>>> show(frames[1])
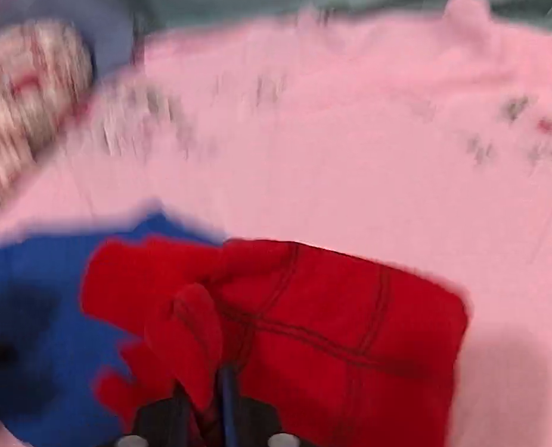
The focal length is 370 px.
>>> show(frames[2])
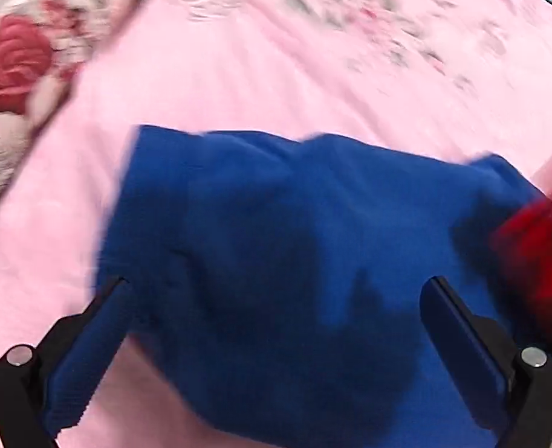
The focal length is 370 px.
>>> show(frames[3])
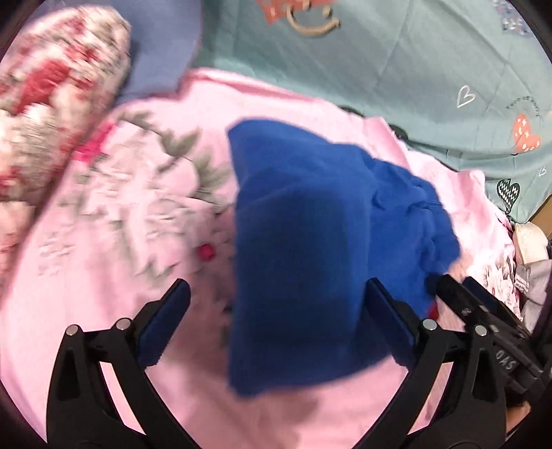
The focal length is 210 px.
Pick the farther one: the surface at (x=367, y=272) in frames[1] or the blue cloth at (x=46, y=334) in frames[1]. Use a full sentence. Of the pair the surface at (x=367, y=272) in frames[1] and the blue cloth at (x=46, y=334) in frames[1], the one farther out is the blue cloth at (x=46, y=334) in frames[1].
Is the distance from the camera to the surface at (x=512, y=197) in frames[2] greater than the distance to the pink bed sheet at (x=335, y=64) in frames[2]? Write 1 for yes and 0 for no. 0
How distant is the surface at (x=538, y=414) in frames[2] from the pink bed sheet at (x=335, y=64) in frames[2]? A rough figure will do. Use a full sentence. The segment joining the pink bed sheet at (x=335, y=64) in frames[2] and the surface at (x=538, y=414) in frames[2] has a length of 283 mm.
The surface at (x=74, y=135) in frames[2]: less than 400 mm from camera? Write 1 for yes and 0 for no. 1
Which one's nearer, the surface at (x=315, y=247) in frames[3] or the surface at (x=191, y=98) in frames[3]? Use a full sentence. In the comparison between the surface at (x=315, y=247) in frames[3] and the surface at (x=191, y=98) in frames[3], the closer to the camera is the surface at (x=315, y=247) in frames[3].
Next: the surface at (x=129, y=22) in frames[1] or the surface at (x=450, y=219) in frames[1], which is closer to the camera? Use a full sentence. Out of the surface at (x=129, y=22) in frames[1] and the surface at (x=450, y=219) in frames[1], closest to the camera is the surface at (x=450, y=219) in frames[1].
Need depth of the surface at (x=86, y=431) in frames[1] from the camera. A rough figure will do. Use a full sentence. In camera coordinates, the surface at (x=86, y=431) in frames[1] has a depth of 170 mm.
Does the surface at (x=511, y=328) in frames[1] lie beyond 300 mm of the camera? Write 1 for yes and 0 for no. 0
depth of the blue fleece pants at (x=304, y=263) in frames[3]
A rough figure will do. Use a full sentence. The camera is separated from the blue fleece pants at (x=304, y=263) in frames[3] by 94 mm.
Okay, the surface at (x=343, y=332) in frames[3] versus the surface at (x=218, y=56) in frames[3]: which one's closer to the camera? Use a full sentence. The surface at (x=343, y=332) in frames[3] and the surface at (x=218, y=56) in frames[3] differ in depth, and the closer of them is the surface at (x=343, y=332) in frames[3].
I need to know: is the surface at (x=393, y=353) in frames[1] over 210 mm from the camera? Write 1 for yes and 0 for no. 0
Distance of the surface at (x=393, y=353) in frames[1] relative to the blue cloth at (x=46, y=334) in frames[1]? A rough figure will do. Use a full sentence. The distance from the blue cloth at (x=46, y=334) in frames[1] to the surface at (x=393, y=353) in frames[1] is 242 mm.
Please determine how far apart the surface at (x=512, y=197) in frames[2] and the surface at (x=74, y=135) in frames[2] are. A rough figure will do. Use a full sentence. The estimated distance from the surface at (x=74, y=135) in frames[2] to the surface at (x=512, y=197) in frames[2] is 306 mm.
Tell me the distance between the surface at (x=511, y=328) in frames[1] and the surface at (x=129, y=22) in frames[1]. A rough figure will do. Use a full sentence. The surface at (x=129, y=22) in frames[1] lies at a distance from the surface at (x=511, y=328) in frames[1] of about 651 mm.
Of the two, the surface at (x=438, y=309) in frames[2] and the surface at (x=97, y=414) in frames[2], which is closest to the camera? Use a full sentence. Looking at the surface at (x=438, y=309) in frames[2] and the surface at (x=97, y=414) in frames[2], what sits nearer the lens is the surface at (x=438, y=309) in frames[2].
